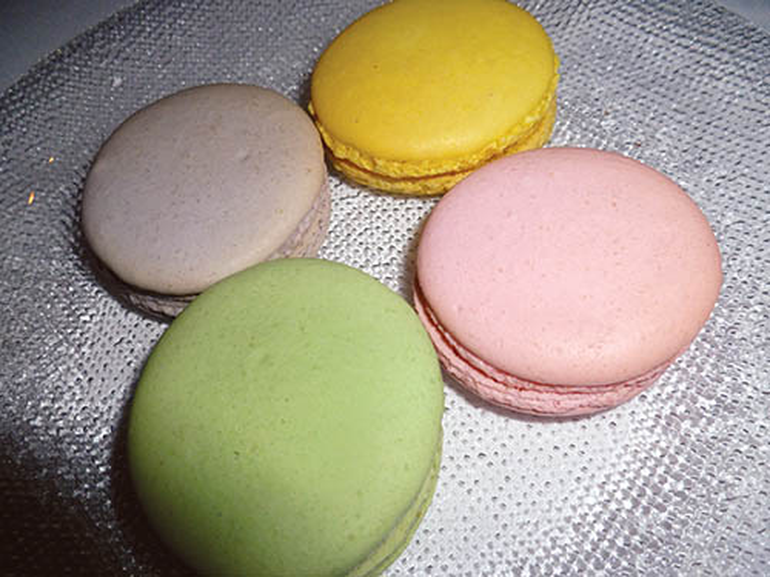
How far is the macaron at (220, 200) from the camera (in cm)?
11.7
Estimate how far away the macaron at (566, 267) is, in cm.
9.9
